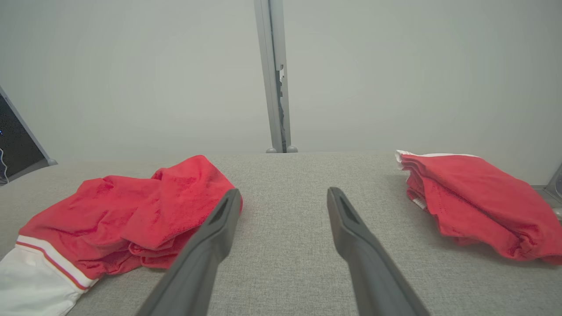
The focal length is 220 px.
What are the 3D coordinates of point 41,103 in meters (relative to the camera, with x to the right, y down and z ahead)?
(-0.890, -0.270, 0.768)

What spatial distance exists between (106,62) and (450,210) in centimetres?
94.7

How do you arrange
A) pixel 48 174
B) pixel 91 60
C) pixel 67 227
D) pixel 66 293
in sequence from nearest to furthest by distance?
1. pixel 66 293
2. pixel 67 227
3. pixel 48 174
4. pixel 91 60

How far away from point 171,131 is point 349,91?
0.625 metres

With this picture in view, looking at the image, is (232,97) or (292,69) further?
(232,97)

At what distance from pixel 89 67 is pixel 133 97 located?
15.9cm

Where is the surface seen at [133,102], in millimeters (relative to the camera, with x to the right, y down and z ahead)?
(-502, -250, 738)

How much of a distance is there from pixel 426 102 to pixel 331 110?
280 millimetres

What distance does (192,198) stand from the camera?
0.226 m

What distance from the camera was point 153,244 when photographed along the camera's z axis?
19.7 centimetres

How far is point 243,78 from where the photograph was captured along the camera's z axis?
661mm

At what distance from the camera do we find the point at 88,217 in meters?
0.251

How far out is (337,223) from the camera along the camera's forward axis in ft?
0.294

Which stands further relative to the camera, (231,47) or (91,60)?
(91,60)

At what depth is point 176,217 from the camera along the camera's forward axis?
21.0cm

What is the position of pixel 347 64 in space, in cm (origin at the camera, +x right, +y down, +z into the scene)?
(19.4, -31.8, 61.4)

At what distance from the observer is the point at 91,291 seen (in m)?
0.224

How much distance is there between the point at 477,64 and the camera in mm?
571

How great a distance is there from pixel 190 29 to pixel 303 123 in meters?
0.426

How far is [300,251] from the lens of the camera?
24.4cm

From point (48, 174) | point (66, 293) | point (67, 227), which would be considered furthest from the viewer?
point (48, 174)

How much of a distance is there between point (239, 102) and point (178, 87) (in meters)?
0.203
